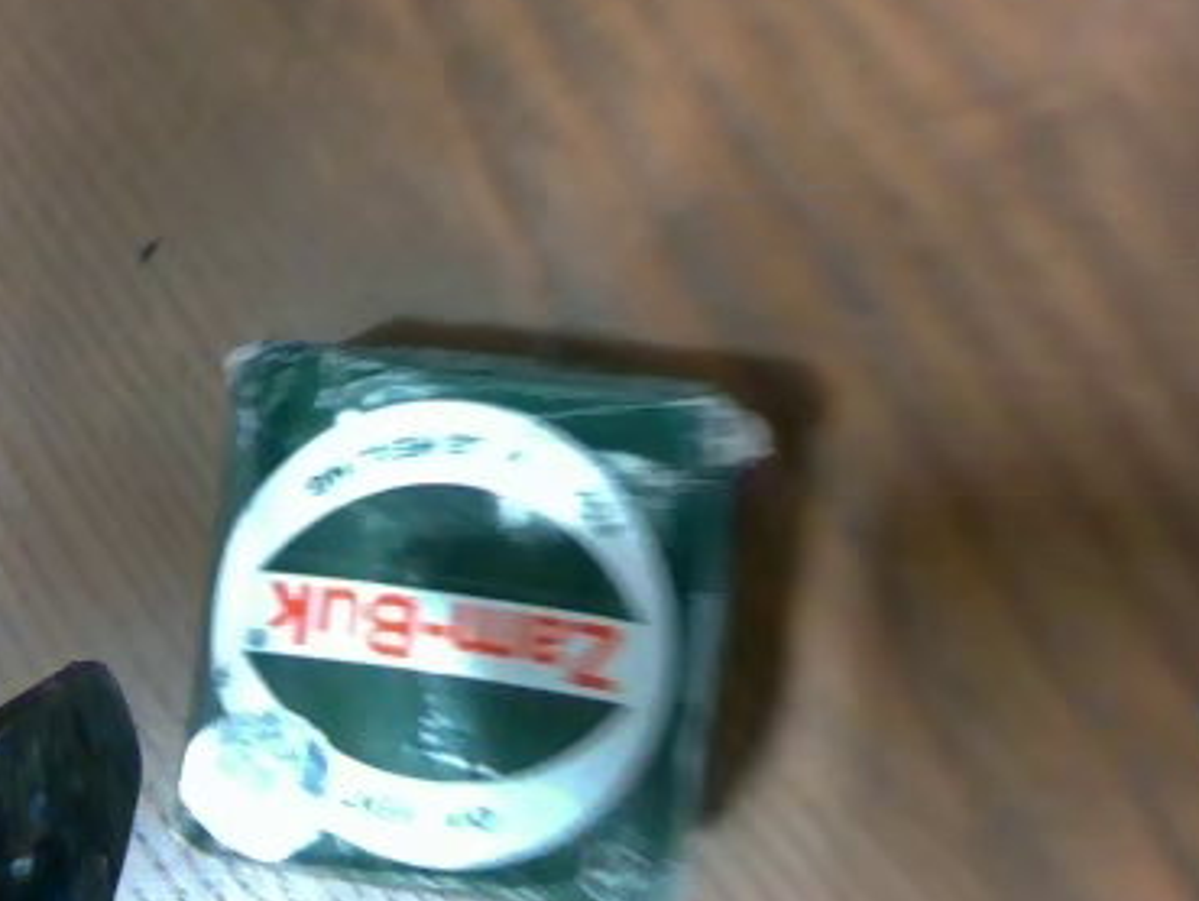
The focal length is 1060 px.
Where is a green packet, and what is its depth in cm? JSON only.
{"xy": [452, 698], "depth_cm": 12.4}
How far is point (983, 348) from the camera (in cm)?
14.5
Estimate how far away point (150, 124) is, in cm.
15.7
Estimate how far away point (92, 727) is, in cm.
8.3
